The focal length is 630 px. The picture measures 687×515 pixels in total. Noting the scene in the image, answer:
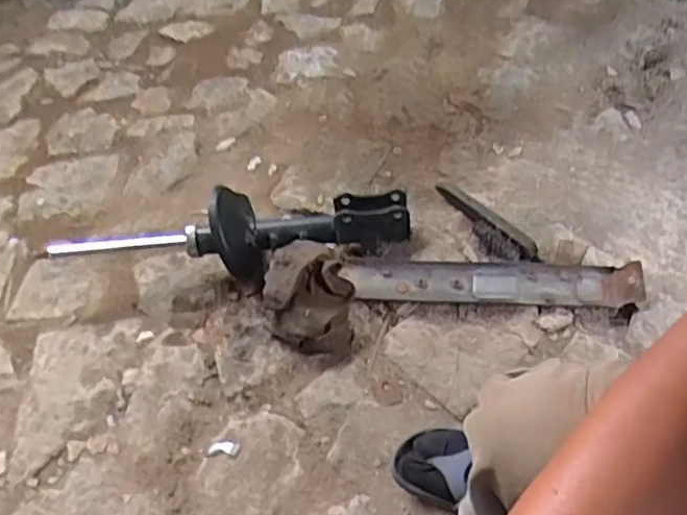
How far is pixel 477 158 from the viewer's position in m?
1.219

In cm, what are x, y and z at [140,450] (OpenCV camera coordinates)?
(-29.4, 28.7, 97.4)

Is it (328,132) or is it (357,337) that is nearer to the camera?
(357,337)

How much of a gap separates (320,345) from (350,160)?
1.426 ft

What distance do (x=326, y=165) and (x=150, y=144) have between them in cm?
39.6

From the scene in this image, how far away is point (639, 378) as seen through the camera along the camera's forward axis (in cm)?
30.4

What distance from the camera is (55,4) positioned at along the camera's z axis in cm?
177.0

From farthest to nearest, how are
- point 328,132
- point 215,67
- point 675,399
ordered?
1. point 215,67
2. point 328,132
3. point 675,399

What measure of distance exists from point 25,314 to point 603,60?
1218mm

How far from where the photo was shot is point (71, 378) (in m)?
1.068

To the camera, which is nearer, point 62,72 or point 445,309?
point 445,309

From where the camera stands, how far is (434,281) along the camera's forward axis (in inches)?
40.35

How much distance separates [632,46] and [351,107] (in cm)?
61.3

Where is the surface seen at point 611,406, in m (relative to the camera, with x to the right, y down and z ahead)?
(0.136, 0.076, 0.302)

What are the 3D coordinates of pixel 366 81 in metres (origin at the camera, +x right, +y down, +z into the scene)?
(0.055, -0.380, 1.396)

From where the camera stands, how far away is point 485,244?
3.505 feet

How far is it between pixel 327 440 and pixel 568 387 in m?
0.593

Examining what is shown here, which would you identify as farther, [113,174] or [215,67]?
[215,67]

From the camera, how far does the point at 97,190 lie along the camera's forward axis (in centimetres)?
134.7

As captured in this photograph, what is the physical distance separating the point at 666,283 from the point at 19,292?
1.122m

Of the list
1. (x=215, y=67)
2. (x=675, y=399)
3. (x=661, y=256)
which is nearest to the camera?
(x=675, y=399)

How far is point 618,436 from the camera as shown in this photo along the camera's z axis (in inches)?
11.25

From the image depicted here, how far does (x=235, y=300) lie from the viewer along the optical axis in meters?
1.120
